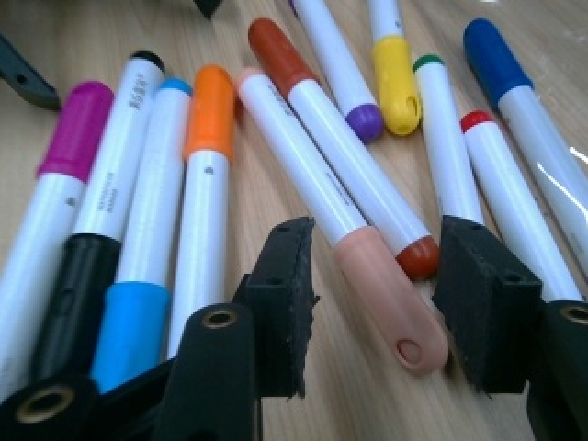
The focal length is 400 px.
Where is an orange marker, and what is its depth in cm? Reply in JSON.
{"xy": [199, 287], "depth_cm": 11.9}
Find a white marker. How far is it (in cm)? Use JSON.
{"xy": [410, 327], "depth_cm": 11.4}
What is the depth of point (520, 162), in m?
0.162
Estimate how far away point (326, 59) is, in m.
0.172
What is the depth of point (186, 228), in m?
0.129
